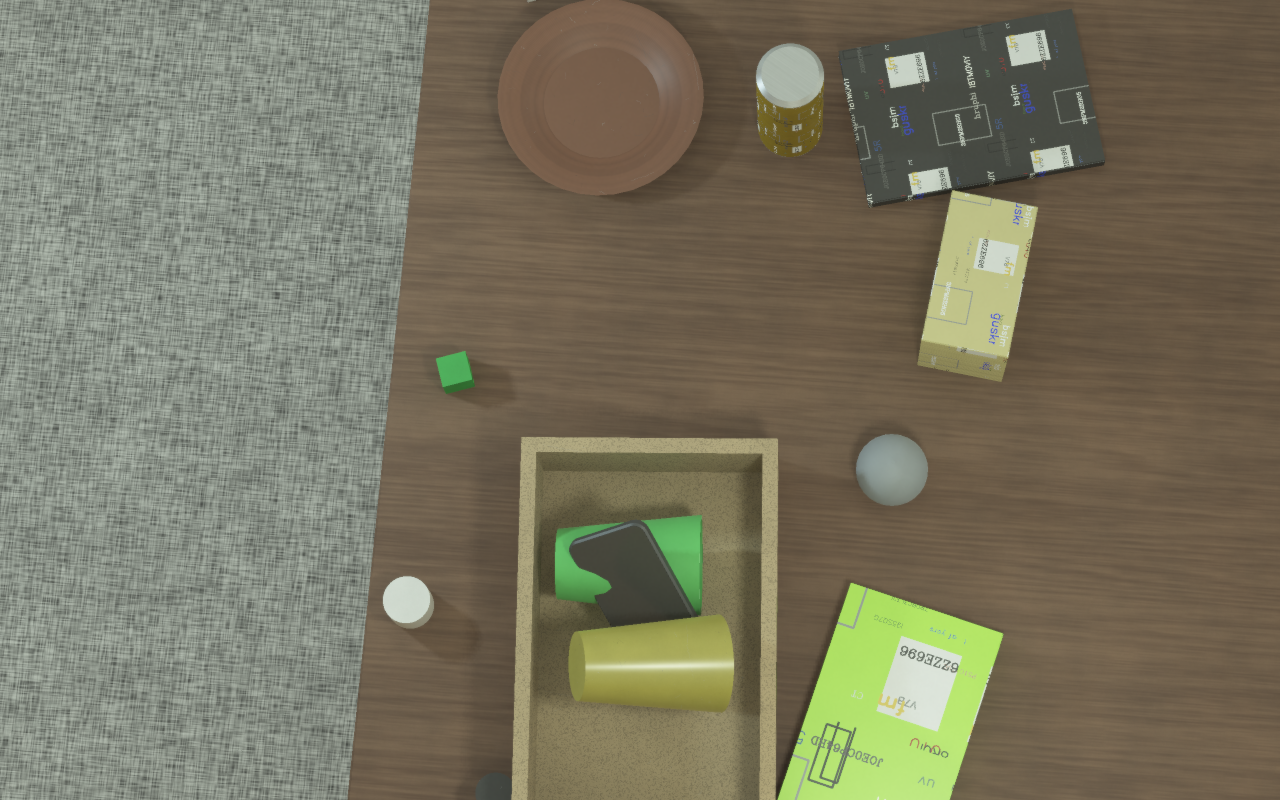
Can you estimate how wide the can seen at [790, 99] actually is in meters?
0.05

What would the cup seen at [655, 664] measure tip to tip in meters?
0.12

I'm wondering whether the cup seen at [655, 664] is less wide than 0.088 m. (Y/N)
Y

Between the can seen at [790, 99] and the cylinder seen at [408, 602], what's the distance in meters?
0.50

